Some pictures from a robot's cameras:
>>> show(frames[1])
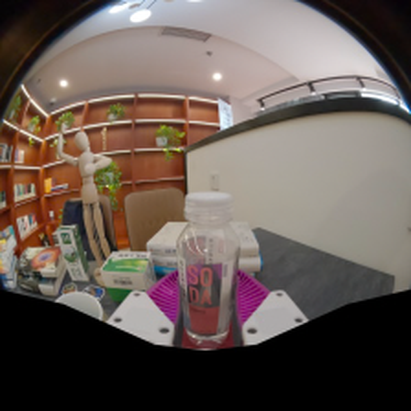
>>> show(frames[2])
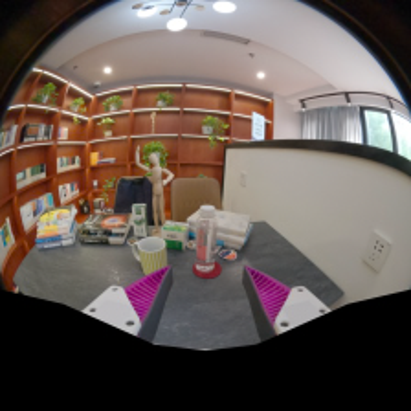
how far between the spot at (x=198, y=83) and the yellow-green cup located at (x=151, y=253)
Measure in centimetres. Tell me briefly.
Around 268.1 cm, point to point.

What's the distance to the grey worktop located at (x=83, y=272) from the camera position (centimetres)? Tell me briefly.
About 34.7 cm from the camera.

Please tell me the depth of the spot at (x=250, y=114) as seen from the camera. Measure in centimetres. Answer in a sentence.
The depth is 245.2 cm.

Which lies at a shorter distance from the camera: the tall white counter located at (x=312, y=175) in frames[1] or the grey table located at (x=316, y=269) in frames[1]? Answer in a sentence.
That would be the grey table.

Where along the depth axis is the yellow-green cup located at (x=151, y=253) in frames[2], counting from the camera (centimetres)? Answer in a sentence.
The depth is 37.0 cm.

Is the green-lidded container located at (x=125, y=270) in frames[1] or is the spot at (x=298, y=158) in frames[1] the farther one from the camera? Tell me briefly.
the spot at (x=298, y=158) in frames[1]

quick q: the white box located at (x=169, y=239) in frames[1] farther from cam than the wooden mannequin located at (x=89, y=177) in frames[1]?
Yep

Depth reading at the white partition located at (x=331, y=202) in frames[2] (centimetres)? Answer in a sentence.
The white partition located at (x=331, y=202) in frames[2] sits about 39.3 cm away.

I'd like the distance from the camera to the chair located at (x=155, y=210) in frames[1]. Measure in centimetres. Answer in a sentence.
The chair located at (x=155, y=210) in frames[1] sits about 91.0 cm away.

